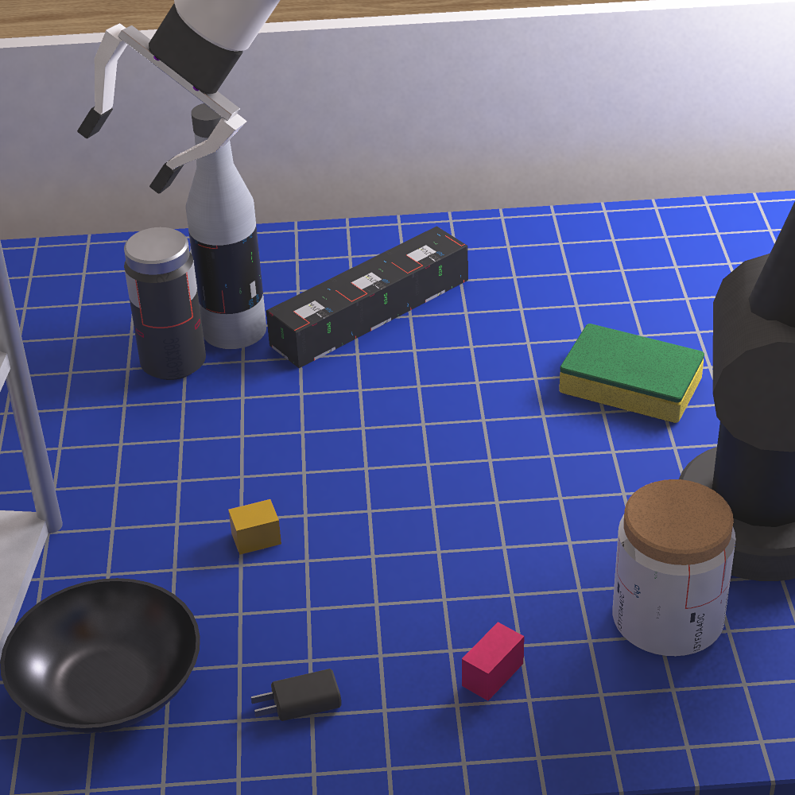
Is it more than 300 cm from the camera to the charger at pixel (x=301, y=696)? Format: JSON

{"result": false}

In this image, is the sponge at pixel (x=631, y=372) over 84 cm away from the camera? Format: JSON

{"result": true}

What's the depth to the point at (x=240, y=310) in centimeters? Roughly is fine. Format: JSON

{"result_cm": 150}

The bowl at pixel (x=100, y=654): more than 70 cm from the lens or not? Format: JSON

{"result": true}

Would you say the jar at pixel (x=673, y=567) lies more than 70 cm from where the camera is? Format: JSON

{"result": true}

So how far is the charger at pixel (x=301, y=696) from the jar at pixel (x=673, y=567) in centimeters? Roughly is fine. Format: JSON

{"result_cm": 28}

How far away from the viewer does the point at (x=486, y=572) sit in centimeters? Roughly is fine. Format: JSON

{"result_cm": 130}

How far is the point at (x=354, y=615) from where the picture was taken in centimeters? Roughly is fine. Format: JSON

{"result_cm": 127}

